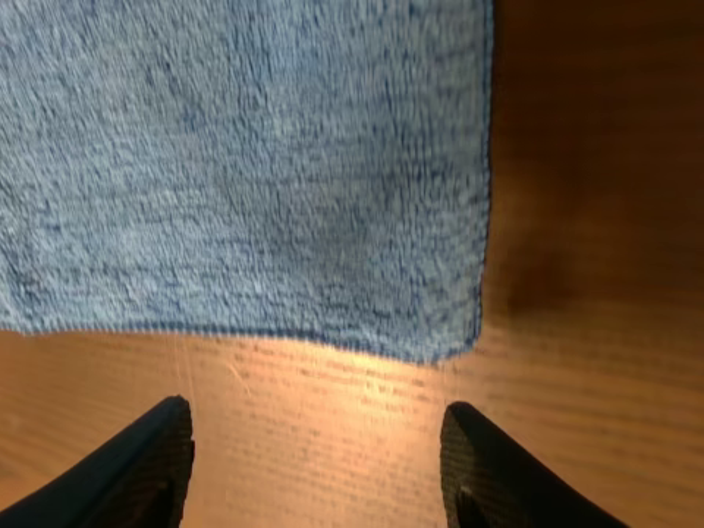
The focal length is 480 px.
Does the fuzzy blue cloth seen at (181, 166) appear on the left or right relative to the tool tip?
Left
